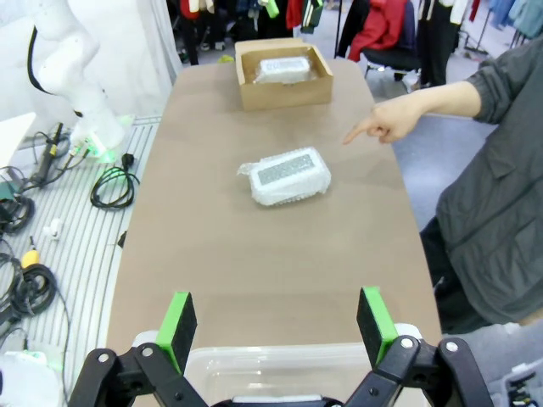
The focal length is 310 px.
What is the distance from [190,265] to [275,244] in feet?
0.535

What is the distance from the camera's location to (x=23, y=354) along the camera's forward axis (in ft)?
1.574

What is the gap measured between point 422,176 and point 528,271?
1.505 meters

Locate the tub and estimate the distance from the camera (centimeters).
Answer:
(279, 360), 39.1 centimeters

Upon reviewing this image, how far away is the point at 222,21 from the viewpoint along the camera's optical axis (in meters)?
2.518

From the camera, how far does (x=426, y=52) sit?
199.3cm

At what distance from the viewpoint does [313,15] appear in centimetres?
147.5

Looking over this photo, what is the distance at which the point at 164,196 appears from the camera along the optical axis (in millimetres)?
649

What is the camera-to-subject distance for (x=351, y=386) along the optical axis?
424 millimetres

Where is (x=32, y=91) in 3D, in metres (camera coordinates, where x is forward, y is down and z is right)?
(1.683, -0.893, -1.790)

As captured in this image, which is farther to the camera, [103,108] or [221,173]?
[103,108]

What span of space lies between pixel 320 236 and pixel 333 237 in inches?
1.02

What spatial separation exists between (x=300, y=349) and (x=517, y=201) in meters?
0.473

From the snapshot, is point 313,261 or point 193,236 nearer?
point 313,261

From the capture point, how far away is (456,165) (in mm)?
1872

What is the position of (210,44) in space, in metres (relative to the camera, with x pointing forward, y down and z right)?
(2.685, -1.622, -0.600)

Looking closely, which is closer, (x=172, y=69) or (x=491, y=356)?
(x=491, y=356)

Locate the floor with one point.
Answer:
[51, 221]

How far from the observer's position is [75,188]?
854 mm
